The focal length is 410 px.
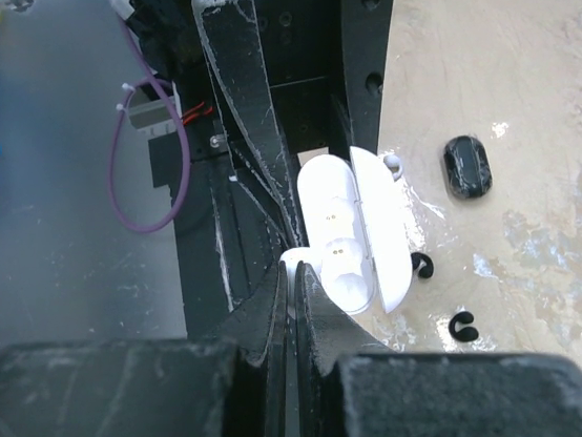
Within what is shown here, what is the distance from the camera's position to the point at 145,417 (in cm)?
3.0

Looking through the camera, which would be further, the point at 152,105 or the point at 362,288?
the point at 152,105

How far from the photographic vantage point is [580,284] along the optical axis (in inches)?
14.33

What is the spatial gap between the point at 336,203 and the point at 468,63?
38.4cm

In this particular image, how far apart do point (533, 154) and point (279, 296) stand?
0.403 meters

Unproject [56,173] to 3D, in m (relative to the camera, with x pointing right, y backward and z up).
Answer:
(-0.285, -0.501, 0.054)

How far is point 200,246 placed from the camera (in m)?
0.434

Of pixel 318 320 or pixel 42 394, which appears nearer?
pixel 42 394

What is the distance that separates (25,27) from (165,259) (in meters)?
0.443

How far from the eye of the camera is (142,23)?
1.195ft

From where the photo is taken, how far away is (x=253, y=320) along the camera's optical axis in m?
0.088

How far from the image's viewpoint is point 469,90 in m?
0.450

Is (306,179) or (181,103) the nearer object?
(306,179)

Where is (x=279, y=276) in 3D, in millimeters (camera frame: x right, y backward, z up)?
(-3, -123, -17)

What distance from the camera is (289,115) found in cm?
20.6

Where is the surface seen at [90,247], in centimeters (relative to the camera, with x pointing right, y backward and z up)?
(-22.1, -45.7, -3.2)

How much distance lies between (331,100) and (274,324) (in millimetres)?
129

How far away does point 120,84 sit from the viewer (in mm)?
531

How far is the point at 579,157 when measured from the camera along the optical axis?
403 mm

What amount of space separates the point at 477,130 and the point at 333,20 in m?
0.322

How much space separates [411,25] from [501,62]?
0.374 ft

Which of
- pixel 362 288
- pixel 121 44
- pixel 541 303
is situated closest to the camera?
pixel 362 288

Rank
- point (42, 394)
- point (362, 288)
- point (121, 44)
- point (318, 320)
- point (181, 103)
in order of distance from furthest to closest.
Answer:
point (121, 44), point (181, 103), point (362, 288), point (318, 320), point (42, 394)
